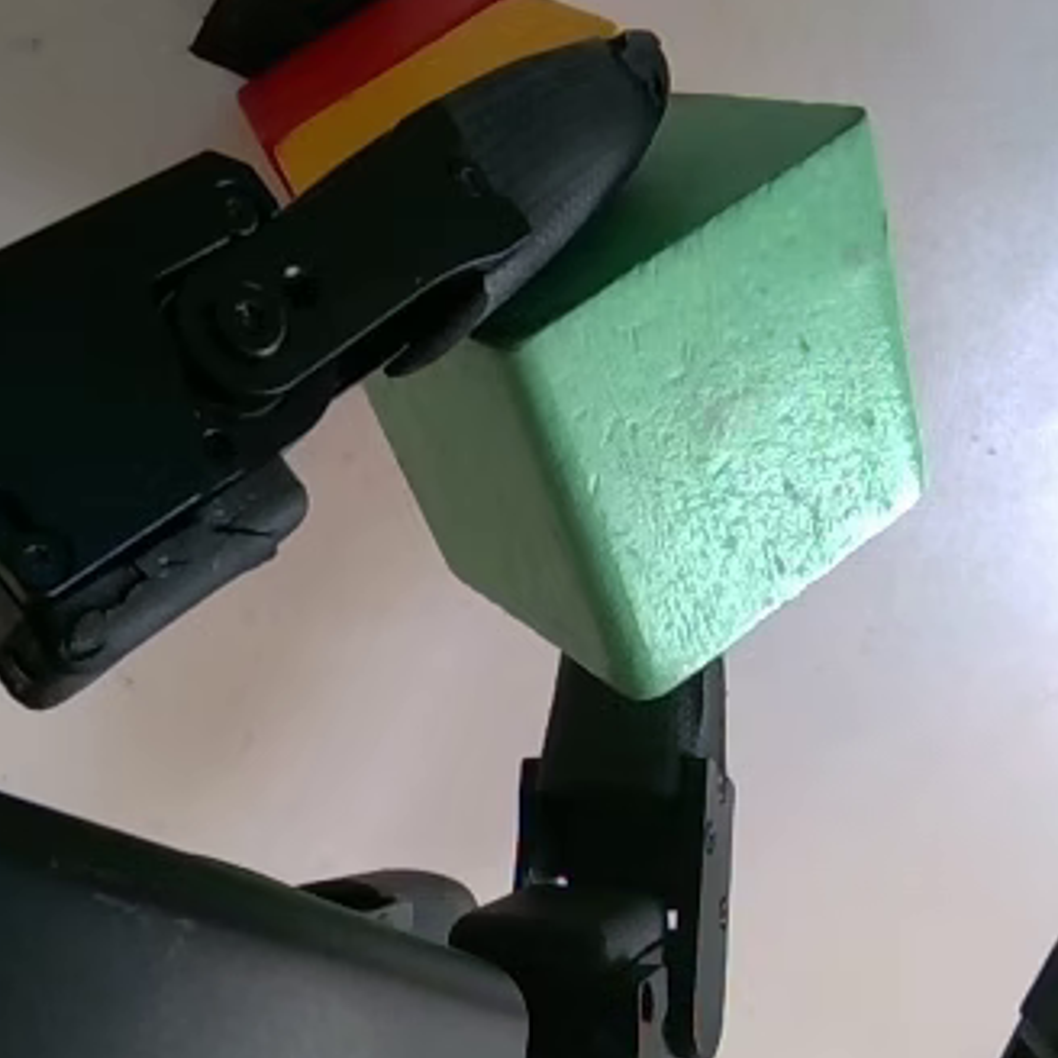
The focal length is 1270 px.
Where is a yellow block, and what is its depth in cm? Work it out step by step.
Location: (527, 24)
Edges: (279, 157), (573, 9)
Span in pixels = √((573 − 279)² + (157 − 9)²) = 329 px
Actual span ≈ 4.9 cm
Distance = focal length × actual span / span in pixels = 1270 × 4.9 / 329 = 18.9 cm
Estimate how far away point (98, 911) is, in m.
0.066
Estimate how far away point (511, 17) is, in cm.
19.4
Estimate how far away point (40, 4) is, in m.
0.228
